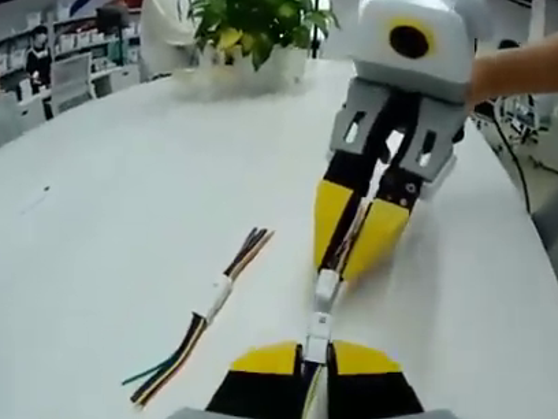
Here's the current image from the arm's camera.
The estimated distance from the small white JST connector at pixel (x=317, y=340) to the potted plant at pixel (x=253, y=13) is sixty-eight centimetres.
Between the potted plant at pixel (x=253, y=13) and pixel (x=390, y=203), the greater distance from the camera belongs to the potted plant at pixel (x=253, y=13).
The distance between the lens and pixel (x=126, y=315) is sixteen centimetres.
